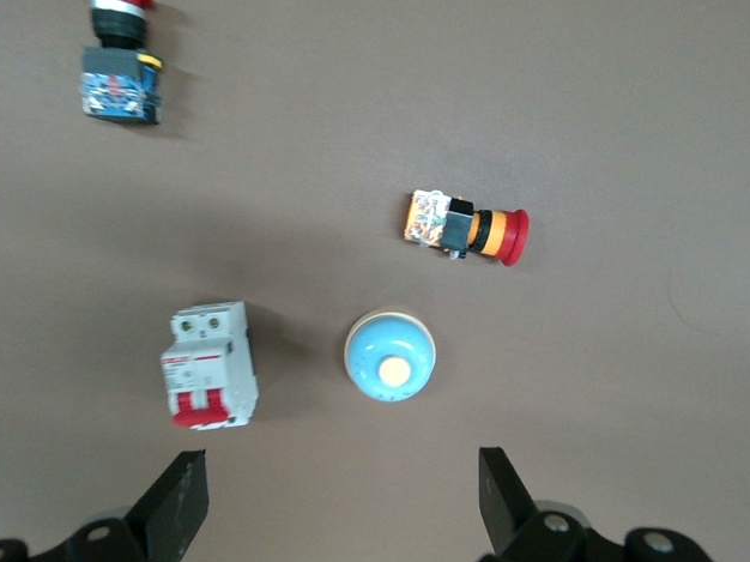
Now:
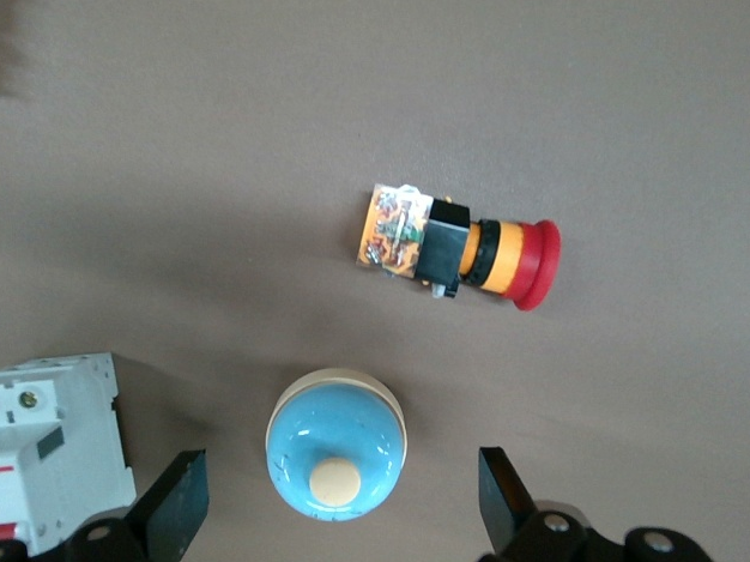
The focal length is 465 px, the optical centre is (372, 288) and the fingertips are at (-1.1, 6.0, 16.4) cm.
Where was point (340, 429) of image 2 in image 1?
[396, 341]
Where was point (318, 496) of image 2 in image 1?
[384, 380]
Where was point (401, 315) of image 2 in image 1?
[430, 271]
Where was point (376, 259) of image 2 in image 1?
[416, 236]
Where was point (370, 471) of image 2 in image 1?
[415, 366]
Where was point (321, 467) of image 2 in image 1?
[385, 363]
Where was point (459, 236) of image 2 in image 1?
[467, 221]
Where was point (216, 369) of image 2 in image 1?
[309, 310]
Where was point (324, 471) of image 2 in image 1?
[387, 365]
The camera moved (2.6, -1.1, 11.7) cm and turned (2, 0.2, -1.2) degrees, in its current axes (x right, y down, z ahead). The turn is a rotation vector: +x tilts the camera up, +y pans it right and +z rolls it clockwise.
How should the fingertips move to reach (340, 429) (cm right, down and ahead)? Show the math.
Match in image 1: (396, 341)
Lens distortion: small
Without the rotation = (396, 341) rotated by (-2, -0.2, 1.2) degrees = (393, 358)
Parallax in y = 358 − 429 = -71 px
Pixels from centre = 358 − 288 = 70 px
Depth = (focal length × move down − pixels from centre × move ahead) ÷ parallax = (465 × (-1.1) − 70 × 11.7) ÷ (-71) = (-511.5 − 819) ÷ (-71) = -1330.5 ÷ (-71) = 18.7 cm
Right of the camera = (x − centre x) × depth ÷ focal length = (340 − 372) × 18.7 ÷ 465 = -1.3 cm
Down from the camera = (y − centre y) × depth ÷ focal length = (429 − 288) × 18.7 ÷ 465 = 5.7 cm
Offset = (right, down, depth) − fingertips = (-1.3, 5.7, 18.7) − (-1.1, 6.0, 16.4) = (-0.2, -0.3, 2.3) cm
If I closed now, would that point be between the fingertips? no
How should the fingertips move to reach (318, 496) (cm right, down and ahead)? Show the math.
Match in image 1: (384, 380)
Lens distortion: small
Without the rotation = (384, 380) rotated by (-2, -0.2, 1.2) degrees = (380, 397)
Parallax in y = 397 − 496 = -99 px
Pixels from centre = 397 − 288 = 109 px
Depth = (focal length × move down − pixels from centre × move ahead) ÷ parallax = (465 × (-1.1) − 109 × 11.7) ÷ (-99) = (-511.5 − 1275.3) ÷ (-99) = -1786.8 ÷ (-99) = 18.0 cm
Right of the camera = (x − centre x) × depth ÷ focal length = (318 − 372) × 18.0 ÷ 465 = -2.1 cm
Down from the camera = (y − centre y) × depth ÷ focal length = (496 − 288) × 18.0 ÷ 465 = 8.1 cm
Offset = (right, down, depth) − fingertips = (-2.1, 8.1, 18.0) − (-1.1, 6.0, 16.4) = (-1.0, 2.1, 1.6) cm
If I closed now, would that point be between the fingertips? no
